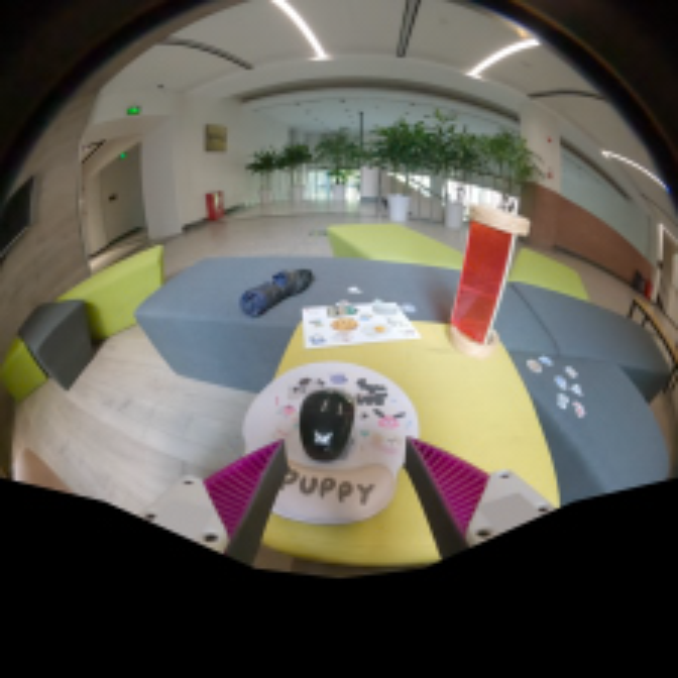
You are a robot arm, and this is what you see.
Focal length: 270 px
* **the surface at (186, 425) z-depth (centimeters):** 77.7
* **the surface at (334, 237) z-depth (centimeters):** 135.1
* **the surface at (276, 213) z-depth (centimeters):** 442.8
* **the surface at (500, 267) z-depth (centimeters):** 33.5
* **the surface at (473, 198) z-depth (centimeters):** 388.9
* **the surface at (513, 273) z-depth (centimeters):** 94.4
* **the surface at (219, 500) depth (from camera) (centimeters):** 8.3
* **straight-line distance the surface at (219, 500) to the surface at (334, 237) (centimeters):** 140.5
